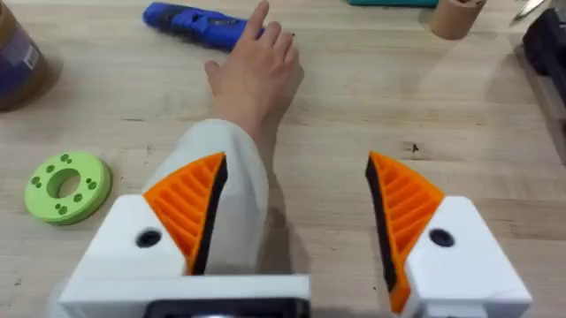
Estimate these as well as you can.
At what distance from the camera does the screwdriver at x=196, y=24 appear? 377 mm
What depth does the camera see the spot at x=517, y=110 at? 360 mm
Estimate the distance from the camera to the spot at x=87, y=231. 307 mm
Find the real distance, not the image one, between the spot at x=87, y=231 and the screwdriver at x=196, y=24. 251 mm
